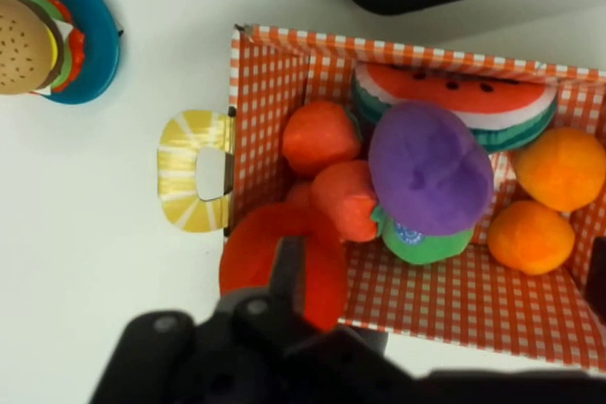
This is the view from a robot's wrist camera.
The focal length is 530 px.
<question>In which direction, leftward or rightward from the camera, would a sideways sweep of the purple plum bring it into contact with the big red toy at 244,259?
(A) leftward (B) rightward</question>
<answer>A</answer>
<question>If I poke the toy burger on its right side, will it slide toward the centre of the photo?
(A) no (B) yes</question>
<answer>A</answer>
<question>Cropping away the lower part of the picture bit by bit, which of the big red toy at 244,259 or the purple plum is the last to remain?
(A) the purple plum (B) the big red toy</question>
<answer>A</answer>
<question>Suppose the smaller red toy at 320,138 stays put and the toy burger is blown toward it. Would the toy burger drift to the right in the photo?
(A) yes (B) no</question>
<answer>A</answer>
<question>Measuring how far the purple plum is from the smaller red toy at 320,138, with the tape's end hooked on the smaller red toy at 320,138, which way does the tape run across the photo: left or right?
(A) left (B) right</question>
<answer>B</answer>
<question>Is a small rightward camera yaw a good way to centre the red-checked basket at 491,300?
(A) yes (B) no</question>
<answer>A</answer>
